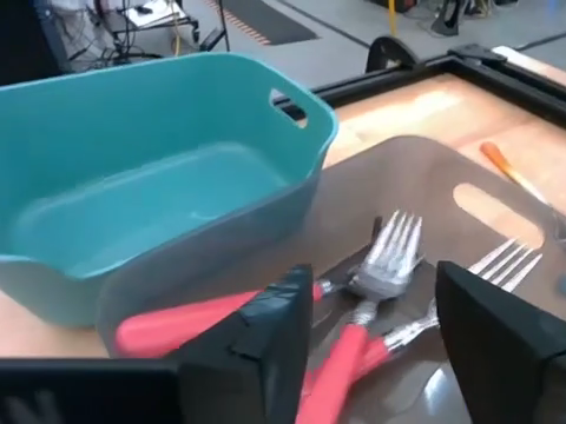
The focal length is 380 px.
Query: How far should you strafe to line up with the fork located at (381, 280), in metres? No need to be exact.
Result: Right by 0.02 meters
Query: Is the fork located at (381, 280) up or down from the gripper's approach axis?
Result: Down
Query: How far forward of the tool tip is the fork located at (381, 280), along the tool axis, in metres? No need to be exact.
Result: 0.11 meters
